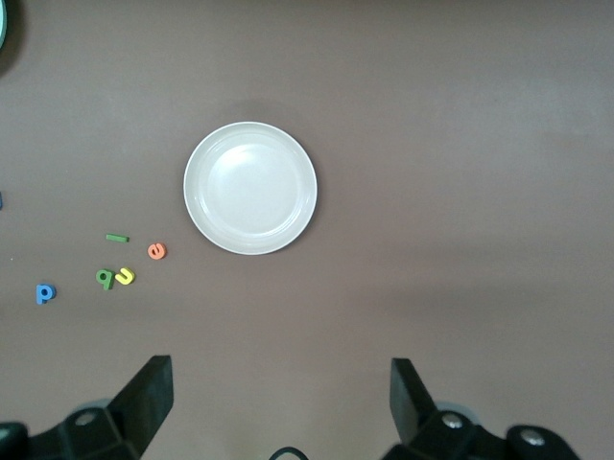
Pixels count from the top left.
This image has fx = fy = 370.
Query: Would you say the surface at (408, 389) lies more than 2 inches from where the camera is? Format: JSON
Result: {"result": true}
Query: So how far away from us is the surface at (483, 120) in this picture? [inches] Roughly is fine. Format: JSON
Result: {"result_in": 22}
Query: Between the beige plate near (251, 189) and the surface at (403, 441), what's the distance? [inches] Roughly is fine. Format: JSON
Result: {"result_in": 19}
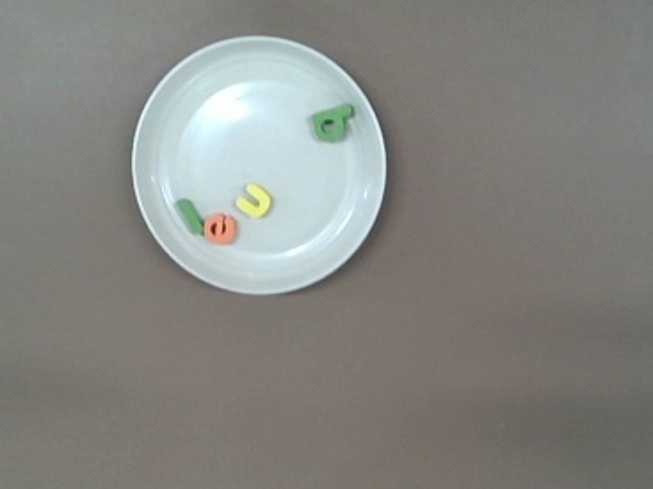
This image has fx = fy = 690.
Query: Would you say the beige plate near (262, 104) lies more than 40 inches from where the camera is? Format: JSON
Result: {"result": false}
Query: So how far away from us is the surface at (331, 173) in this picture? [inches] Roughly is fine. Format: JSON
Result: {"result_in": 22}
Query: Between the beige plate near (262, 104) and the surface at (486, 249), what's the distance? [inches] Roughly is fine. Format: JSON
Result: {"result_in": 8}
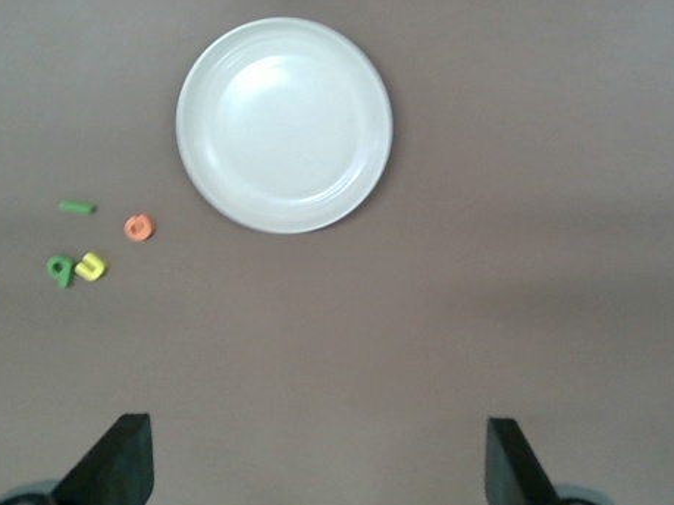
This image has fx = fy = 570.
Query: Would you say the beige plate near (285, 125) lies more than 30 inches from where the camera is? Format: JSON
Result: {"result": false}
Query: So how far away from us is the surface at (284, 160) in this picture? [inches] Roughly is fine. Format: JSON
Result: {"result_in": 22}
Query: Between the surface at (379, 304) and the beige plate near (285, 125), what's the distance? [inches] Roughly is fine. Format: JSON
Result: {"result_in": 8}
